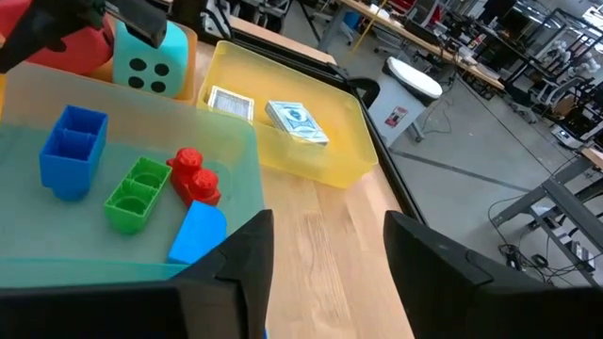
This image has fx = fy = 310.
<question>Along the approach vector, what's the offset from the TCP to the blue brick at (x=202, y=234)? Roughly is fine.</question>
<answer>133mm</answer>
<question>left or right for the blue brick at (x=202, y=234)</question>
<answer>Left</answer>
